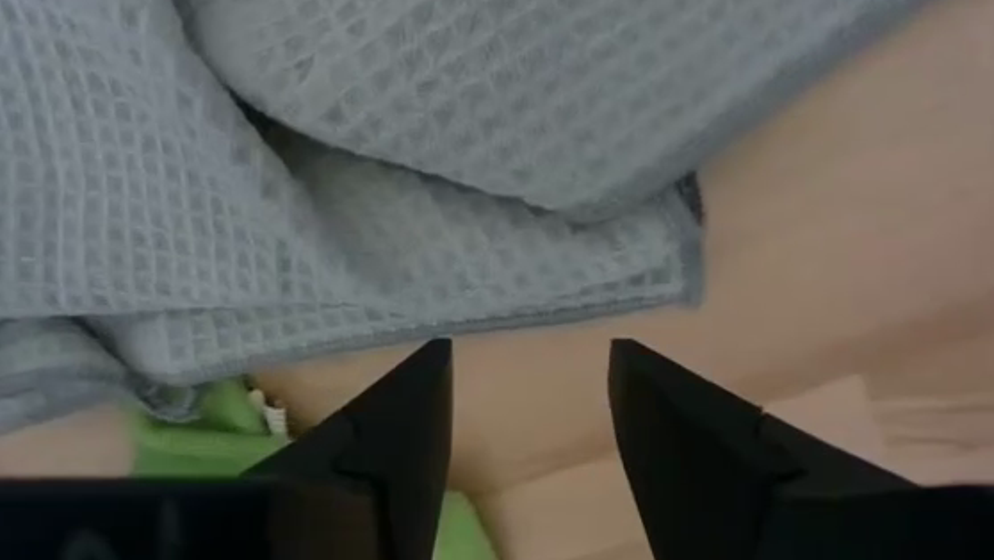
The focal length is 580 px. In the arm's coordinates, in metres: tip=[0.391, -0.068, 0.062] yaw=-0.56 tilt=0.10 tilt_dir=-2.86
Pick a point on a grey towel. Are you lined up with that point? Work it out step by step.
Grey towel: pixel (154, 252)
Spot straight below the gripper: (535, 250)
Error right in the picture ≈ -0.107 m
Error up in the picture ≈ 0.001 m
Picture right, in the arm's axes = (cos(yaw), sin(yaw)) = (cos(-0.56), sin(-0.56)) = (0.847, -0.531)
Picture up, in the arm's axes = (-sin(yaw), cos(yaw)) = (0.531, 0.847)
Move = error right · picture right + error up · picture up = -0.107 · (0.847, -0.531) + 0.001 · (0.531, 0.847) = (-0.090, 0.058) m
New position = tip + move = (0.391, -0.068) + (-0.090, 0.058) = (0.301, -0.010) m
Length of the move = √((-0.090)² + 0.058²) = 0.107 m
Lined up (within 0.02 m)? 0.107 ≥ 0.02, so no
